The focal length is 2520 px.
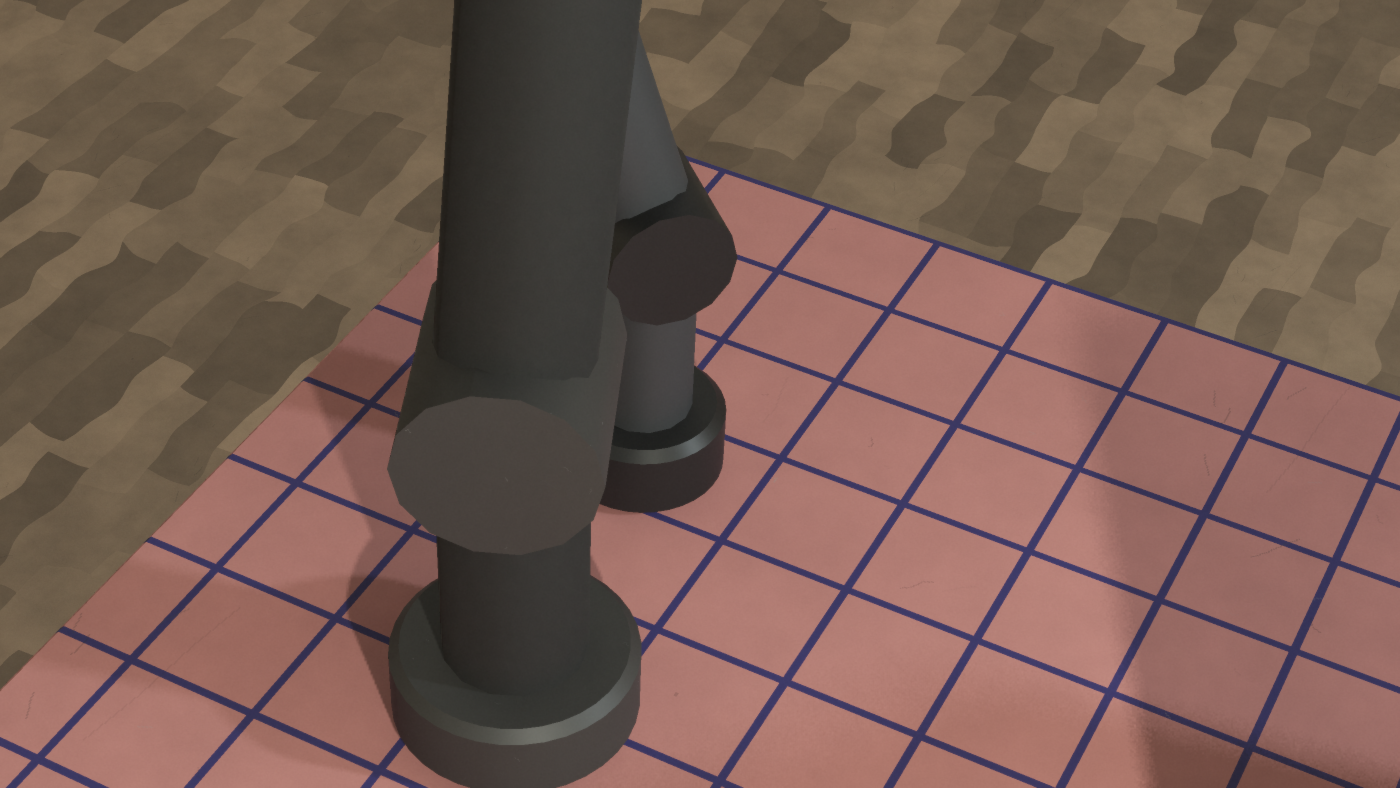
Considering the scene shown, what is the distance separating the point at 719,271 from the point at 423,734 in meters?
0.206

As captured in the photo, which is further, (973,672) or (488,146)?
(973,672)

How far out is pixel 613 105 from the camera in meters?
0.747

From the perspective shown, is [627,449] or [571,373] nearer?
[571,373]

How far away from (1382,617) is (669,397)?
0.971ft

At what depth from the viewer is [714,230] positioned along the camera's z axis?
942 millimetres

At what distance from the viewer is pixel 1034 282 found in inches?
45.23

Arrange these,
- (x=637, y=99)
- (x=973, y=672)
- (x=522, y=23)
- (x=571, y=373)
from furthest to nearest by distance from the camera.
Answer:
(x=973, y=672), (x=637, y=99), (x=571, y=373), (x=522, y=23)

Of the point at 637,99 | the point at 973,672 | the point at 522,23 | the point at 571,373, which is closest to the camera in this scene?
the point at 522,23

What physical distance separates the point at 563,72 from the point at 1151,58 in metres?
1.906

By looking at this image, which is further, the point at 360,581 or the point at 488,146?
the point at 360,581

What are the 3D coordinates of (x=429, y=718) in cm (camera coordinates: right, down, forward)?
(-9.7, 11.6, 90.1)

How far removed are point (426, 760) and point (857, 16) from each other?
176.8 centimetres

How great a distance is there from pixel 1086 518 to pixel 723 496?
0.149 meters

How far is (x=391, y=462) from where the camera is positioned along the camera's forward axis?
2.679ft

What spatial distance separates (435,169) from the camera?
2.366 metres

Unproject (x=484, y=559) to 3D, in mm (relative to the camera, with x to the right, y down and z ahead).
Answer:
(-74, 57, 861)

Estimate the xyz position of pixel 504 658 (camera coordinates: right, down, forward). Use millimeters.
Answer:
(-69, 94, 893)

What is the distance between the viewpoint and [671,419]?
39.85 inches

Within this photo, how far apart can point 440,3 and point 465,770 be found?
1761mm

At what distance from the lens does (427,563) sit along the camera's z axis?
3.287ft

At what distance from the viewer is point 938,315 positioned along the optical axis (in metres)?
1.129

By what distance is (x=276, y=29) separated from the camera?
99.60 inches
